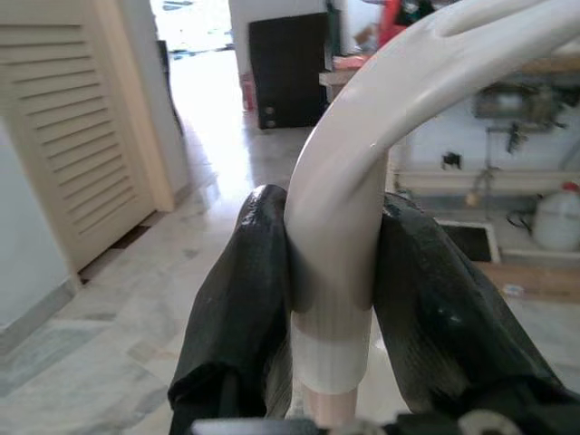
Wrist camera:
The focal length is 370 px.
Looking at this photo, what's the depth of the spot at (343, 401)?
around 11.2 centimetres

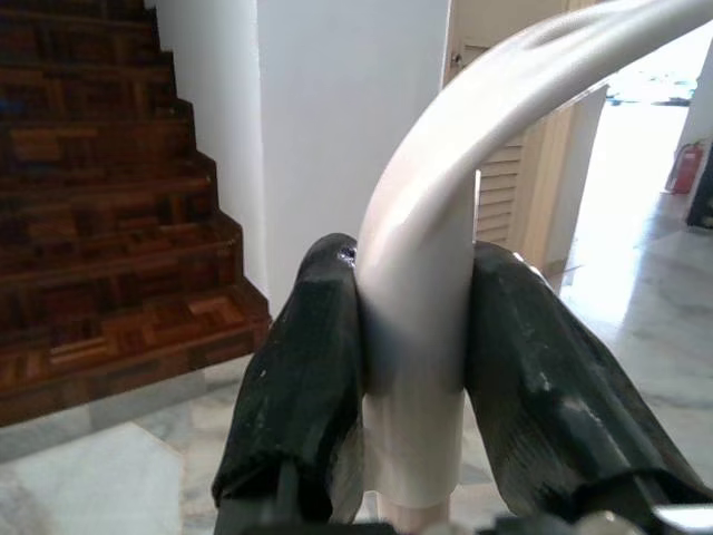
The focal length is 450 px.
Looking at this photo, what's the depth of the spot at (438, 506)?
around 10.3 centimetres

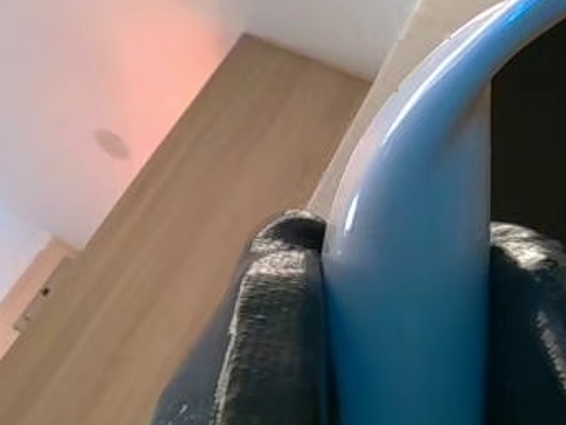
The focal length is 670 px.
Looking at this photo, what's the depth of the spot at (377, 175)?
around 7.5 centimetres

